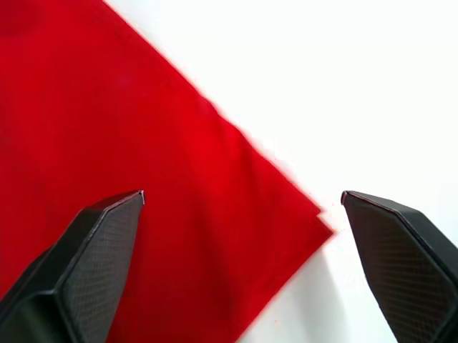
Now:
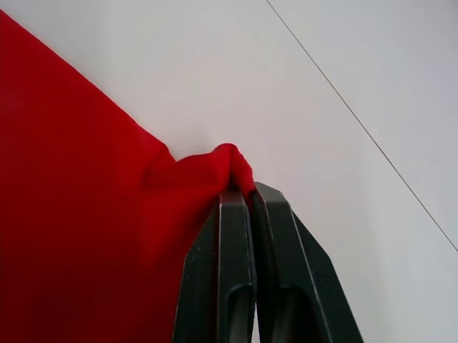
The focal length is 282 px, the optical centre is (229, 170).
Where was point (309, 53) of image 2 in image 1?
out of view
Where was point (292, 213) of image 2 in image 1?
on the gripper
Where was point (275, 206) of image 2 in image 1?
on the gripper
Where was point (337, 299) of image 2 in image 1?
on the gripper
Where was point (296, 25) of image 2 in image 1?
out of view
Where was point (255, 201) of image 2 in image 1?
on the gripper
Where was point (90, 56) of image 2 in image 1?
out of view
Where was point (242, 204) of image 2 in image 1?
on the gripper
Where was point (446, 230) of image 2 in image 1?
out of view
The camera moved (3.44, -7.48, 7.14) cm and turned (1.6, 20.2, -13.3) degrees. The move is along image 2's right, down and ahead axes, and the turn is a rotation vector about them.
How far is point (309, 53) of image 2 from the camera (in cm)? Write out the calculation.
In image 1: out of view, so can't triangulate
Estimated depth ≈ 20.0 cm
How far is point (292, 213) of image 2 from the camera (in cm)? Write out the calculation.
In image 1: it moves with the camera, so can't triangulate
Estimated depth ≈ 7.0 cm
